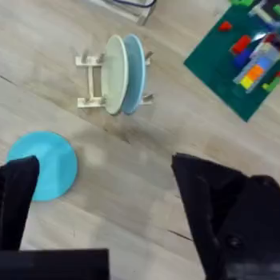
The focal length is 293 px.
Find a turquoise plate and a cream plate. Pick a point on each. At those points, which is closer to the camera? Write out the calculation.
Turquoise plate: at (45, 163), depth ≈ 48.4 cm
Cream plate: at (115, 74), depth ≈ 43.7 cm
Compare the depths: 43.7 < 48.4
Answer: cream plate
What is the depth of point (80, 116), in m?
0.496
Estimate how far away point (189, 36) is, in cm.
52.0
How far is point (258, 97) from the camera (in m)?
0.536
